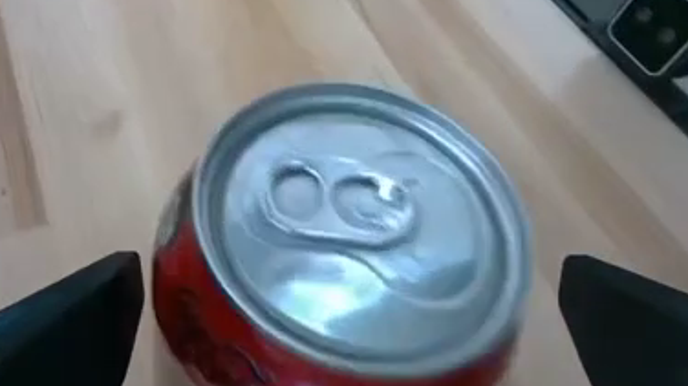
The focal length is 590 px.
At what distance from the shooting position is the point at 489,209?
0.097 m

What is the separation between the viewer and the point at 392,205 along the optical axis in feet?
0.304

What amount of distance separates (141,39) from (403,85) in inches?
5.13

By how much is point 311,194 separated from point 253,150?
0.039 ft

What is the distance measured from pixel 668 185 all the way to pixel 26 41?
0.314m

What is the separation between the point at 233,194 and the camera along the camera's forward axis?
0.088 m

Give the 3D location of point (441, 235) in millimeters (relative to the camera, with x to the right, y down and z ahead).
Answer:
(15, 6, 92)

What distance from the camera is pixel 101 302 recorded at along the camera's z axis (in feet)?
0.283

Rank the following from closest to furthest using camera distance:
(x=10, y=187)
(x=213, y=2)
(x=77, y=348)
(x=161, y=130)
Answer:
(x=77, y=348), (x=10, y=187), (x=161, y=130), (x=213, y=2)

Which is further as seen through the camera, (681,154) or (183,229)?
(681,154)

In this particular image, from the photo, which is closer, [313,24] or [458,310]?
[458,310]

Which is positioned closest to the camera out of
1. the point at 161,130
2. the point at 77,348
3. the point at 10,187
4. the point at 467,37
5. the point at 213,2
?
the point at 77,348

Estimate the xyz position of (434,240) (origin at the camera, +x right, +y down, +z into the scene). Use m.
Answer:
(0.013, 0.007, 0.091)

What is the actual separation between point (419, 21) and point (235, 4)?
105mm

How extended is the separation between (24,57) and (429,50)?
0.202 metres

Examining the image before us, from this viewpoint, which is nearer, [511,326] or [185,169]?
[511,326]

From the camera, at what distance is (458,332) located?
0.276ft

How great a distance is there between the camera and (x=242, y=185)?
3.51 inches

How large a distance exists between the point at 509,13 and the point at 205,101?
20.4cm

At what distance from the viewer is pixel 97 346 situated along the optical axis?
0.086m

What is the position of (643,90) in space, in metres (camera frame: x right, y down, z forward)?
(0.169, -0.058, 0.347)

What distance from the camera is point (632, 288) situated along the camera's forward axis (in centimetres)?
9.2

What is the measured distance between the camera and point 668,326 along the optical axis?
8.4cm
